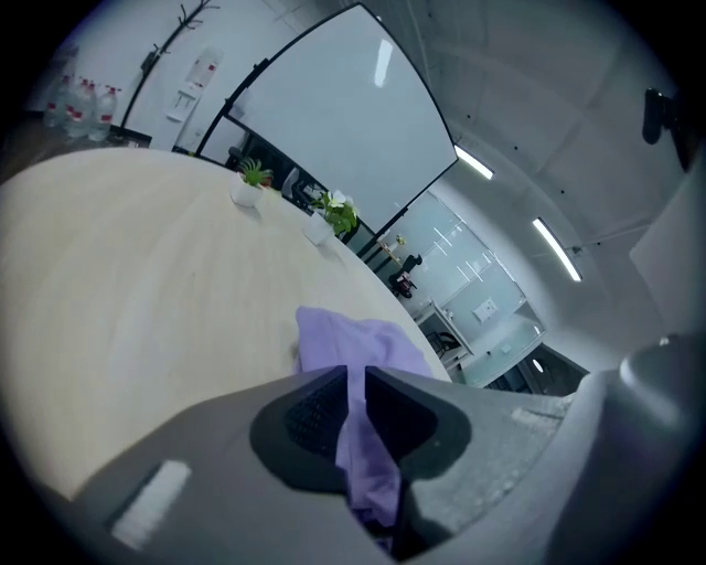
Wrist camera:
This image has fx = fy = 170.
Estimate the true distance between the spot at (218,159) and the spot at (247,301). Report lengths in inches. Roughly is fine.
113 inches

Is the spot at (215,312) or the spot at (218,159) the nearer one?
the spot at (215,312)

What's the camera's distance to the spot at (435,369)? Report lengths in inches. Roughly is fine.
17 inches

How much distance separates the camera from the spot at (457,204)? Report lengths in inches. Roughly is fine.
123 inches

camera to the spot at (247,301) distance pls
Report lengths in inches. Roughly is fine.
6 inches

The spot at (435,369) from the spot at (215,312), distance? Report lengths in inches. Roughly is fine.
21 inches

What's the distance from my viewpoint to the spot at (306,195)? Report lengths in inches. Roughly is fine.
98 inches

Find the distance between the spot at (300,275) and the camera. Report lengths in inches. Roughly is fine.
11 inches

